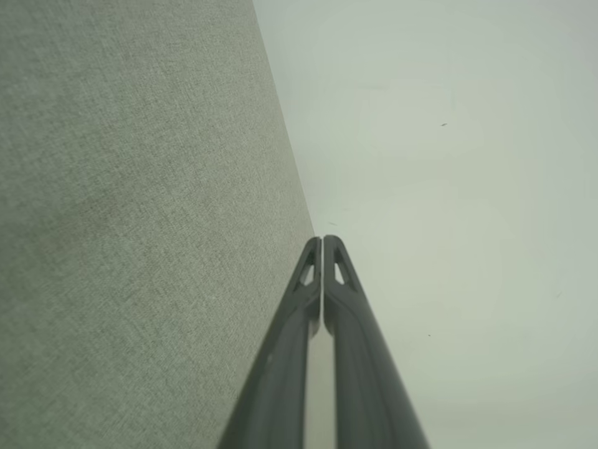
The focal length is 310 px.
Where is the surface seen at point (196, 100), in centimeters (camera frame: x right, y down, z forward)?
(-7.6, -9.3, 23.3)

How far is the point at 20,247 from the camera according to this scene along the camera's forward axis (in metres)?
0.121

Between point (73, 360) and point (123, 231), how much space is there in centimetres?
6.5

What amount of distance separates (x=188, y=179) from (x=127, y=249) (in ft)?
0.222

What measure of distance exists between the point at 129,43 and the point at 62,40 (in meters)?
0.044

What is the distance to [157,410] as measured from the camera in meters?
0.169

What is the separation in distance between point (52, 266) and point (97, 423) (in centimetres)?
7.7

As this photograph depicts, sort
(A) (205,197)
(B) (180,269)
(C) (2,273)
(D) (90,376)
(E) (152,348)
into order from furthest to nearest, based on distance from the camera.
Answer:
(A) (205,197) > (B) (180,269) > (E) (152,348) > (D) (90,376) > (C) (2,273)

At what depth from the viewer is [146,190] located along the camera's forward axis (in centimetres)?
18.1

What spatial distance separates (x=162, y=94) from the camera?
203mm

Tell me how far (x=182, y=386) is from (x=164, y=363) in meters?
0.023

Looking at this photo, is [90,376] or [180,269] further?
[180,269]

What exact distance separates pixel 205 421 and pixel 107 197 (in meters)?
0.158

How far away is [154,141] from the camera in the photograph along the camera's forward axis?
19.2 cm

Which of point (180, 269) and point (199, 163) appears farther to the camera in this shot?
point (199, 163)

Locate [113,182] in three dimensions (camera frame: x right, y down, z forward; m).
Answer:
(-0.096, -0.022, 0.162)

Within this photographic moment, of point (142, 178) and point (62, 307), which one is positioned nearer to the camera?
point (62, 307)

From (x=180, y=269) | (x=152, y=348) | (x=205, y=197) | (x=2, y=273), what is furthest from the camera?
(x=205, y=197)

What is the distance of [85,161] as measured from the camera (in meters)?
0.150

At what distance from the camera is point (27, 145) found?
0.127 m

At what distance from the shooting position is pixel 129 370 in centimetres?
15.7

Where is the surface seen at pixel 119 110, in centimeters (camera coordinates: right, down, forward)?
(-9.8, -6.3, 17.1)

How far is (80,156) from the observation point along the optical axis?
0.148m
